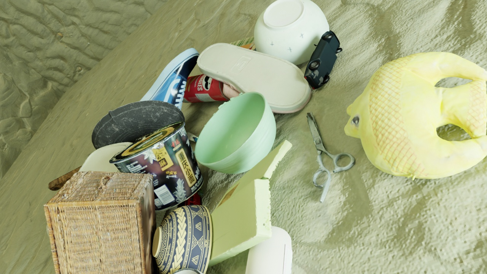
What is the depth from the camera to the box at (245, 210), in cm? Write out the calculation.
Edge pixels: (287, 141), (210, 266)
Physical size parallel to the image plane ≈ 19.4 cm
Size in the image = √((287 − 210)² + (266 − 141)²) = 147 px
Focal length ≈ 350 px
Distance from the camera = focal length × physical size ÷ size in the image = 350 × 19.4 ÷ 147 = 46.2 cm
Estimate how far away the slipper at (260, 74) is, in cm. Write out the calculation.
Edge pixels: (207, 46), (308, 102)
Physical size parallel to the image plane ≈ 22.3 cm
Size in the image = √((308 − 207)² + (102 − 46)²) = 115 px
Distance from the camera = focal length × physical size ÷ size in the image = 350 × 22.3 ÷ 115 = 67.9 cm
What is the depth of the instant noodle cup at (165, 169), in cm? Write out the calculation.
Edge pixels: (109, 161), (184, 126)
Physical size parallel to the image plane ≈ 14.1 cm
Size in the image = √((184 − 109)² + (161 − 126)²) = 83 px
Distance from the camera = focal length × physical size ÷ size in the image = 350 × 14.1 ÷ 83 = 59.5 cm
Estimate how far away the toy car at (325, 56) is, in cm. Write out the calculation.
Edge pixels: (334, 33), (311, 87)
Physical size parallel to the image plane ≈ 10.3 cm
Size in the image = √((334 − 311)² + (87 − 33)²) = 59 px
Distance from the camera = focal length × physical size ÷ size in the image = 350 × 10.3 ÷ 59 = 61.1 cm
